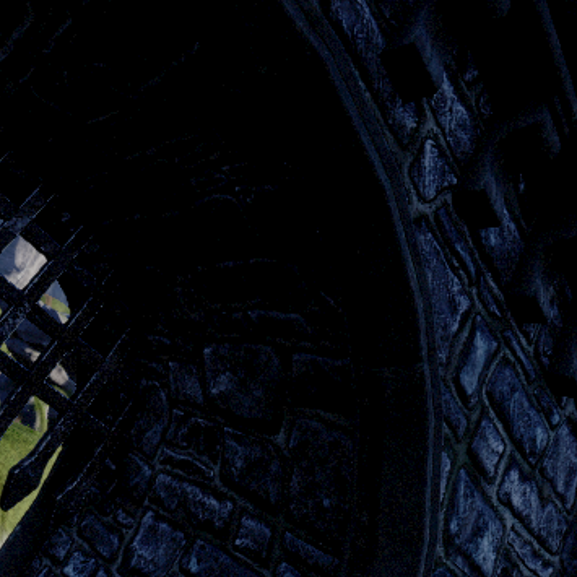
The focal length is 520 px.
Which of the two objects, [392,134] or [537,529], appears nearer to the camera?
[392,134]

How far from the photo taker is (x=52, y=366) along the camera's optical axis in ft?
14.7

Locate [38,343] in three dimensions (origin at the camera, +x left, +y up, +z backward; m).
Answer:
(35.15, -7.81, -68.72)

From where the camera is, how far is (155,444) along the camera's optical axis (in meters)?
4.77

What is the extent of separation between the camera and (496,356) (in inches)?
154

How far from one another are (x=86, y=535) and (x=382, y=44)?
491 centimetres

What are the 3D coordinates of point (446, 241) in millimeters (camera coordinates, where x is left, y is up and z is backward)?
(-958, 284, -3407)

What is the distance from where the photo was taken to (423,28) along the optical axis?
290cm

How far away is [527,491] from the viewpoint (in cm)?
433

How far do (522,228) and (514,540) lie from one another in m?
2.39

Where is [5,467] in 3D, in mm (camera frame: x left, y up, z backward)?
(14445, -9145, -24608)

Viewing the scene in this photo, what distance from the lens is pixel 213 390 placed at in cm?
421

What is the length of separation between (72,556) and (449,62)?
5.27 metres

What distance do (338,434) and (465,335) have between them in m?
1.08

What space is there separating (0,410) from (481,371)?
3838mm

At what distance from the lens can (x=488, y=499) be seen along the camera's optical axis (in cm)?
387

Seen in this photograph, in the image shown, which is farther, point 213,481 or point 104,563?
point 104,563

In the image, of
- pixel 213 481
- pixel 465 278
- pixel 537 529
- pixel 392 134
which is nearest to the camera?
pixel 392 134

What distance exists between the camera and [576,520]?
201 inches

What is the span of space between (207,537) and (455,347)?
2.35m

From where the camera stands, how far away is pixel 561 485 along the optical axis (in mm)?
4828

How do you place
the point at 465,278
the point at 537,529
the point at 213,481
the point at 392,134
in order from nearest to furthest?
the point at 392,134
the point at 465,278
the point at 213,481
the point at 537,529

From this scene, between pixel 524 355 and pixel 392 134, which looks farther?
pixel 524 355
